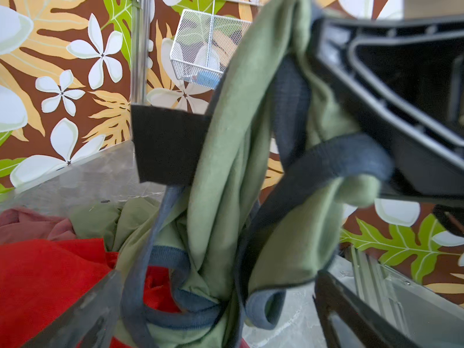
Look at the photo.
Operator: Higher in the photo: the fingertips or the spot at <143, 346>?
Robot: The fingertips
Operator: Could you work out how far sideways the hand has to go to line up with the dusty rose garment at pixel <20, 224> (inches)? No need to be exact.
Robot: 13in left
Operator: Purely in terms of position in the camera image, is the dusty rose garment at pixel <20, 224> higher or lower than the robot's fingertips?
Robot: Higher
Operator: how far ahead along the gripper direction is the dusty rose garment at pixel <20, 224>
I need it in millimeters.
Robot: About 193mm
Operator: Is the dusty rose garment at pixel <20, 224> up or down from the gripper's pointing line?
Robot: Down
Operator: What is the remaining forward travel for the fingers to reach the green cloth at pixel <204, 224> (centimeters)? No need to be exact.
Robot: About 3cm
